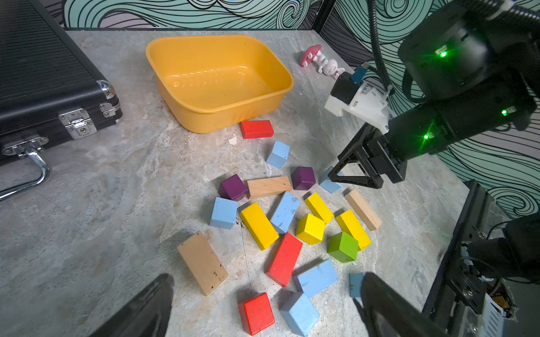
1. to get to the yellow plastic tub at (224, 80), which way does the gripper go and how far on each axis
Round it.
Left: 9 centimetres, up: 7 centimetres, forward: 38 centimetres
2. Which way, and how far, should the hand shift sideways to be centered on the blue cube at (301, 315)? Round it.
Right: 4 centimetres
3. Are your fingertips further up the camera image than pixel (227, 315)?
Yes
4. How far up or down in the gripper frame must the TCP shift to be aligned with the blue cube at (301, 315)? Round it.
Down: 15 centimetres
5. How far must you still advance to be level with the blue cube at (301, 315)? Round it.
About 6 centimetres
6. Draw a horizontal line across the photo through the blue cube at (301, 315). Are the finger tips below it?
No
